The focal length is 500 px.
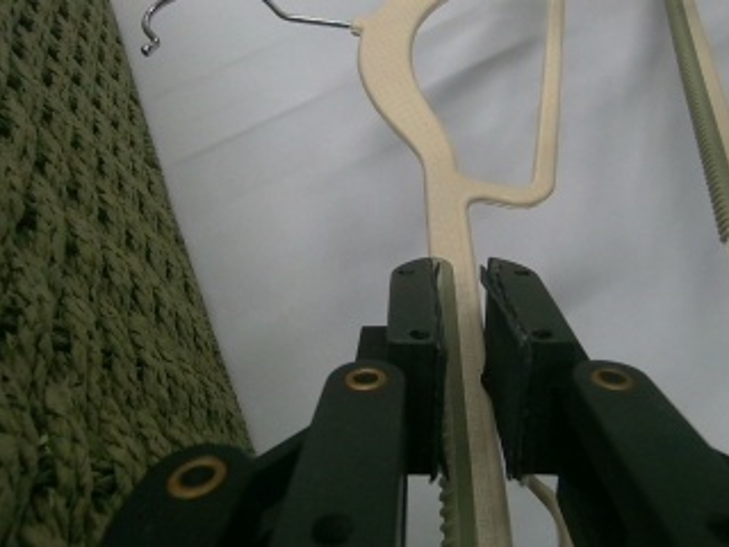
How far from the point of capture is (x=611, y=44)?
231 millimetres

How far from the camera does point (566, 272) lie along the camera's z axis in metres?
0.177

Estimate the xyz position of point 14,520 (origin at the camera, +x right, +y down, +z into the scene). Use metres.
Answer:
(-0.047, 0.034, 0.071)

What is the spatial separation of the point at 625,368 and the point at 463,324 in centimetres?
3.2

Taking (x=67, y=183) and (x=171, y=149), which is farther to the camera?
(x=171, y=149)

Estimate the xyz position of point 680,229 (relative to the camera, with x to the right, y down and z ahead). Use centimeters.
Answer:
(11.9, -1.7, 17.5)

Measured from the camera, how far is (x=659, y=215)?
180 mm

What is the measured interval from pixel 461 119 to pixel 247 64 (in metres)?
0.127

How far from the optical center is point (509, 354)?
0.082m

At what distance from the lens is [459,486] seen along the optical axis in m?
0.081

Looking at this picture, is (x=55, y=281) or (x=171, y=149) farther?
(x=171, y=149)

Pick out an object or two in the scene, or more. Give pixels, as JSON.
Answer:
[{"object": "hanger", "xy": [445, 194]}]

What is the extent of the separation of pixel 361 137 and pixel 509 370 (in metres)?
0.172

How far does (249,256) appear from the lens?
8.31 inches

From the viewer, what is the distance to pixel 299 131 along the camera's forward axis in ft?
0.794

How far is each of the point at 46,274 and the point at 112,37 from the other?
0.227 meters

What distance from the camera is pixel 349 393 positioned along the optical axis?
70 mm

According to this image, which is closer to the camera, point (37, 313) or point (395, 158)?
point (37, 313)
